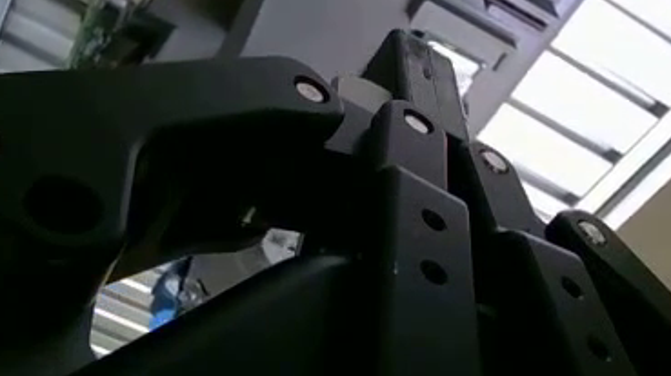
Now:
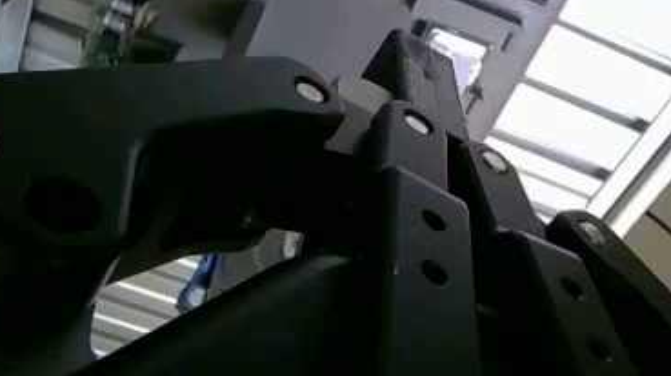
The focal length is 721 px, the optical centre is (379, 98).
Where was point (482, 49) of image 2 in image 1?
[475, 67]
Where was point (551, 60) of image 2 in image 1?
[538, 85]
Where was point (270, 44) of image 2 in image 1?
[268, 38]
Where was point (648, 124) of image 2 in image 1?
[620, 156]
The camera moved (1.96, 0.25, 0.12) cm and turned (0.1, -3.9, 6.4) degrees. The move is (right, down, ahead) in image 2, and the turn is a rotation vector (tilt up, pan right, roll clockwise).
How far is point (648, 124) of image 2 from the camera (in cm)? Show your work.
In image 1: (620, 156)
Lens distortion: small
With the camera's turn undone = (620, 156) rotated by (-0.1, 3.9, -6.4) degrees = (681, 128)
Parallax in x = 681 - 648 = 33 px
Pixels from centre = 681 - 379 = 302 px
Depth = (focal length · move right - pixels from centre · move ahead) / parallax = (721 · 1.96 - 302 · 0.12) / 33 = (1413.16 - 36.24) / 33 = 1376.92 / 33 = 41.7 cm
